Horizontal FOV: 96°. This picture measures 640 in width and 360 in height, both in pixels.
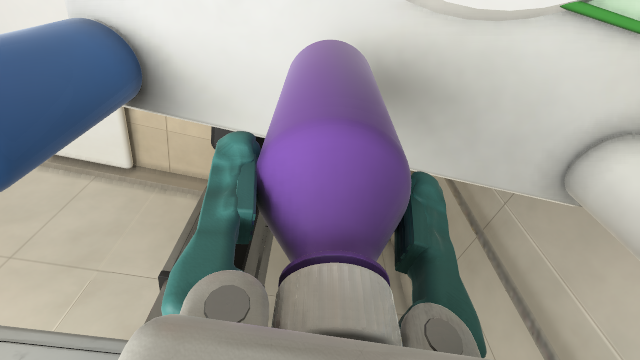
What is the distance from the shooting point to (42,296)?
38.69 inches

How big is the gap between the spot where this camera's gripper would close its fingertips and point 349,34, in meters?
0.200

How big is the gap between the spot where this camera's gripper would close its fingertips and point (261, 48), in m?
0.207

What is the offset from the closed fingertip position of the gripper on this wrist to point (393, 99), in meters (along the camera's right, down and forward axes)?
(0.074, -0.083, 0.184)

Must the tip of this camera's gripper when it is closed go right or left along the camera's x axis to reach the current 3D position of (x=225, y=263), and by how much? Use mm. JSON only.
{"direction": "left", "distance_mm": 28}

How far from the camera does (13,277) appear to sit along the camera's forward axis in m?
1.006

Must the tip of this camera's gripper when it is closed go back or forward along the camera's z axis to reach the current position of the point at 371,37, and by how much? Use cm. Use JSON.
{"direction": "forward", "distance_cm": 14.8}

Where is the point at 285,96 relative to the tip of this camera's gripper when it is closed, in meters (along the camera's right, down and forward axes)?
(-0.020, -0.035, 0.007)

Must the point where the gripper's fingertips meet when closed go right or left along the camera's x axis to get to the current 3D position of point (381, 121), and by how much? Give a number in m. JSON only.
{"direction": "right", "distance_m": 0.018}

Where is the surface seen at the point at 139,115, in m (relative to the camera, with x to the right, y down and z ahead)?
(-0.848, -0.303, 1.360)

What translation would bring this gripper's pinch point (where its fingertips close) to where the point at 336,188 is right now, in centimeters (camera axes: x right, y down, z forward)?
(0.0, 0.5, -4.0)

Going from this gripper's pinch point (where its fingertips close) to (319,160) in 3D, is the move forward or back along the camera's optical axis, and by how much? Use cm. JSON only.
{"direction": "back", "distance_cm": 3.7}

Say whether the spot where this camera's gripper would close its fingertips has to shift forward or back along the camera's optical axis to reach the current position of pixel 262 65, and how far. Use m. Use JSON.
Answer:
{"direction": "forward", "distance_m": 0.164}

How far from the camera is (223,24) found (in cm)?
26.6

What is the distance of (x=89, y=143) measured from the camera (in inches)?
54.51

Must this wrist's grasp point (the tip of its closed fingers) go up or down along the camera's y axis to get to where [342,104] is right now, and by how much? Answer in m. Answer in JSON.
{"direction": "up", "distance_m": 0.024}

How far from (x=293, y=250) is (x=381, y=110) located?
0.067m

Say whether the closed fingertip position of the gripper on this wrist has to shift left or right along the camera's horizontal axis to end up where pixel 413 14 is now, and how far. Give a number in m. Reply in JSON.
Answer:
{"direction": "right", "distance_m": 0.079}

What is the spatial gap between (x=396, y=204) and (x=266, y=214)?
43 millimetres

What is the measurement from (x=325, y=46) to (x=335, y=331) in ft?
0.518
